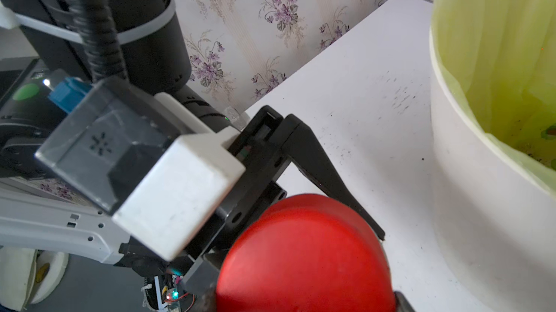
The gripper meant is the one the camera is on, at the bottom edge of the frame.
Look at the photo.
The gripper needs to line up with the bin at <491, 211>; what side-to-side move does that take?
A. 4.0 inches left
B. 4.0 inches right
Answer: B
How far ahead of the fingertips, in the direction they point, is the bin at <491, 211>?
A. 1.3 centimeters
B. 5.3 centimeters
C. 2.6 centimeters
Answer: B
